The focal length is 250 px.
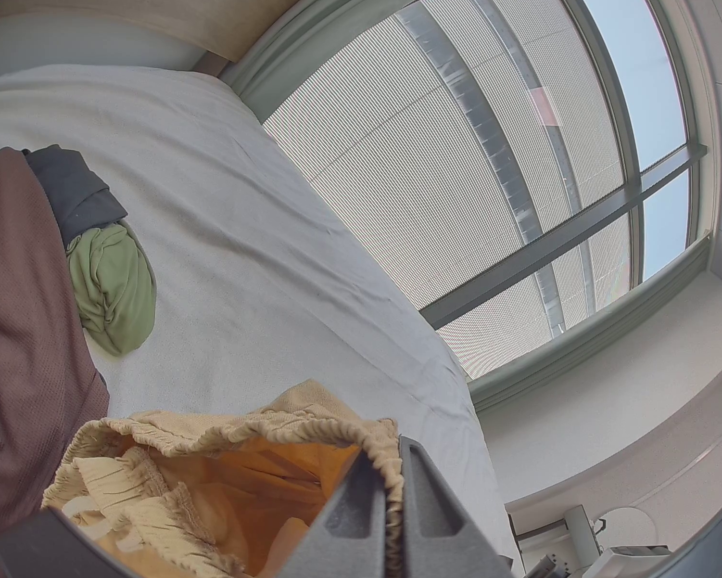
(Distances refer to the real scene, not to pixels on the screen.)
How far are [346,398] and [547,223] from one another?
4.935ft

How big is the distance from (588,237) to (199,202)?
175.5 centimetres

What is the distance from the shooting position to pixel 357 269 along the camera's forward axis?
0.885 metres

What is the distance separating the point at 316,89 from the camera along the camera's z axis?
0.905 metres

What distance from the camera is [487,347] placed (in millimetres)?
1581

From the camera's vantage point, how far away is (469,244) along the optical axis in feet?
4.308

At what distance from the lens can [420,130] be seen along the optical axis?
3.300ft

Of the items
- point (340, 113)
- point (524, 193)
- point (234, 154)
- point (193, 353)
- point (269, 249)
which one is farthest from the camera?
point (524, 193)

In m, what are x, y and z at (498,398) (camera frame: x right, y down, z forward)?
(1.066, 0.848, 1.657)

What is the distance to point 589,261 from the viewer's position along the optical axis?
1.237 m

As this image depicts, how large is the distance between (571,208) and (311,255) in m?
1.532

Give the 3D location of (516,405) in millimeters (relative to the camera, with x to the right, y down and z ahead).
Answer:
(1268, 948, 1665)

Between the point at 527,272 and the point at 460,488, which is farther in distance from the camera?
the point at 527,272

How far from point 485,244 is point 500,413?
4.668 feet

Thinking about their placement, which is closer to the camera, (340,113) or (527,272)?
(340,113)

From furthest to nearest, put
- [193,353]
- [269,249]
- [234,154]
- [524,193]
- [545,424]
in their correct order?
[545,424] → [524,193] → [234,154] → [269,249] → [193,353]

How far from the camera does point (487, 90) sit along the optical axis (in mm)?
886

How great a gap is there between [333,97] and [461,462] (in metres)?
1.475

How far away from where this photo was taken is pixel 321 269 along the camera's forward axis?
646mm

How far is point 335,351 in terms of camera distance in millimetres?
495

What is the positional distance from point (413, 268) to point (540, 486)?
181.6 cm

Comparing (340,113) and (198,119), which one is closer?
(198,119)

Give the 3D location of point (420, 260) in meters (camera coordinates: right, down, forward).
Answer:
(0.327, -0.162, 1.363)
